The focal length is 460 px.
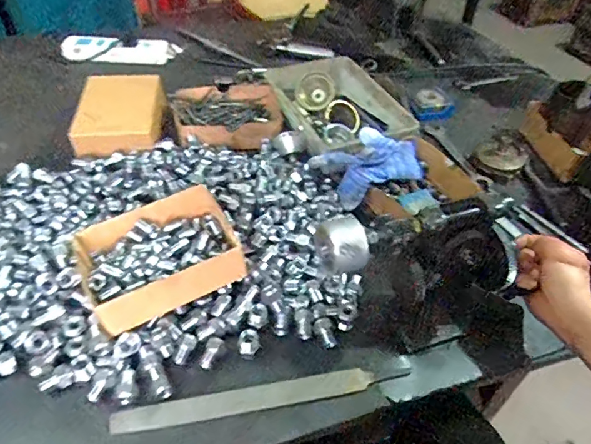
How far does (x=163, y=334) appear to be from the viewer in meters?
0.474

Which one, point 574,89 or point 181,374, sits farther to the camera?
point 574,89

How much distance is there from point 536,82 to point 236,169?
0.661 m

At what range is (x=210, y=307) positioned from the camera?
51.5 centimetres

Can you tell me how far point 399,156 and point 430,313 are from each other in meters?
0.256

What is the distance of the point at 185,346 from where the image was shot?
1.578 feet

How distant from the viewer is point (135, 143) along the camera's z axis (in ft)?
2.264

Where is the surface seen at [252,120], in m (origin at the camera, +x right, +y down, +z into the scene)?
(-0.073, -0.174, 0.787)

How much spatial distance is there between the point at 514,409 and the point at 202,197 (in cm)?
96.5

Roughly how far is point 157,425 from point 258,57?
0.852 m

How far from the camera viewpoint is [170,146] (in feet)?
2.341

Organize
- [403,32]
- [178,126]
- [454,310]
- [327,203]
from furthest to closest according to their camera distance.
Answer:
[403,32]
[178,126]
[327,203]
[454,310]

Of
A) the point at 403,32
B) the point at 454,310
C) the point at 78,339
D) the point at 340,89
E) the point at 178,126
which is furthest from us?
the point at 403,32

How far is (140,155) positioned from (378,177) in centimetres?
34.8

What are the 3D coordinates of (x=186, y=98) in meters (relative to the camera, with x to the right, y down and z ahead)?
(-0.184, -0.208, 0.776)

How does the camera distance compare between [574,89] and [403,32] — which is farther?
[403,32]

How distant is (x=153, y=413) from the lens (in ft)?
1.481

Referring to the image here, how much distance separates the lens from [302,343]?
0.505 meters

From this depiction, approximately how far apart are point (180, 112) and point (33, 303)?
0.388 metres

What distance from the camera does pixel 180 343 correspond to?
483 mm

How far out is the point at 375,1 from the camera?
1052 mm

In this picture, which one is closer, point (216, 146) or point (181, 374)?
point (181, 374)

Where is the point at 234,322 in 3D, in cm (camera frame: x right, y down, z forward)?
(-6.7, 11.0, 50.2)
